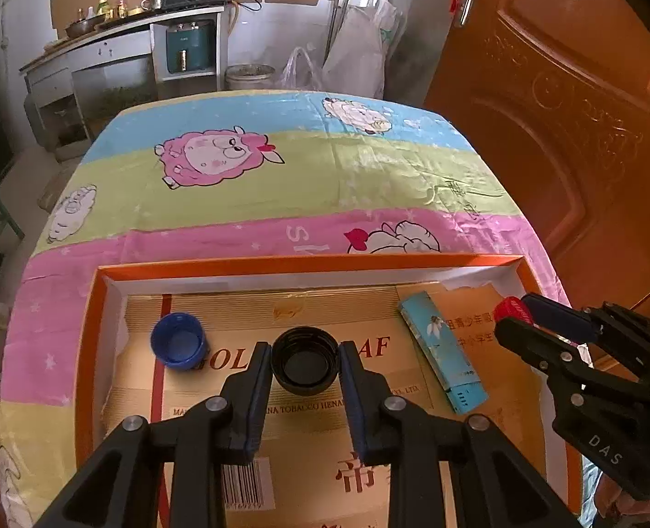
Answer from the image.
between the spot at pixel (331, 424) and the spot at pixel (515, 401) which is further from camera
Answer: the spot at pixel (515, 401)
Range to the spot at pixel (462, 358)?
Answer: about 5.8 in
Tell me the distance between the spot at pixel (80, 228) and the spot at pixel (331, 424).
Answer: about 9.6 in
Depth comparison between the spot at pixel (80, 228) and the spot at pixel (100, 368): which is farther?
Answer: the spot at pixel (80, 228)
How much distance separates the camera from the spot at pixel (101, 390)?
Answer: about 4.1 in
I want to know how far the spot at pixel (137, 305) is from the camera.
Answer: about 5.7 in
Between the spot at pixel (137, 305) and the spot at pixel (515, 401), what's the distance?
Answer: about 10.3 in
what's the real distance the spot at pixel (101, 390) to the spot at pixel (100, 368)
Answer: about 0.5 in
